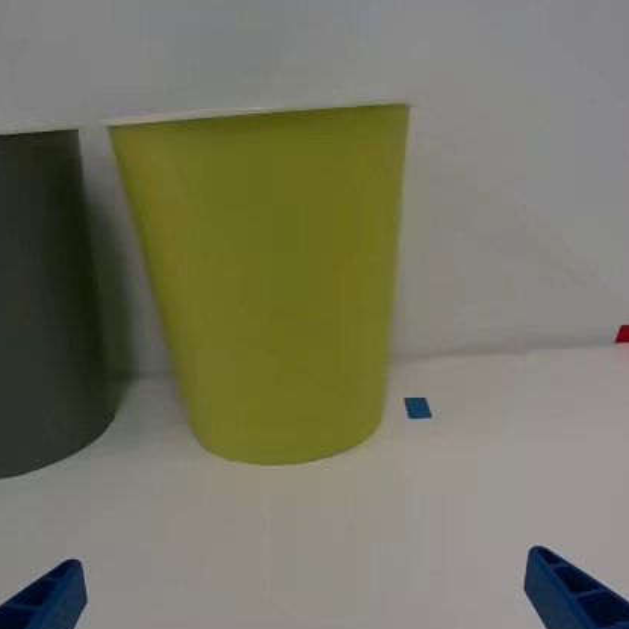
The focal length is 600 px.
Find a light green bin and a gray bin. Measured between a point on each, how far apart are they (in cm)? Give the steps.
Light green bin: pixel (271, 294), depth ≈ 36.0 cm
Gray bin: pixel (15, 307), depth ≈ 38.6 cm
Offset in the image plane ≈ 16.9 cm
Depth offset = 38.6 − 36.0 = 2.6 cm
Distance = √(offset in the image plane² + depth offset²) = √(16.9² + 2.6²) = 17.1 cm
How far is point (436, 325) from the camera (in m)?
0.574
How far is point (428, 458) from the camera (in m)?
0.418
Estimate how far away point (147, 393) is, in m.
0.546
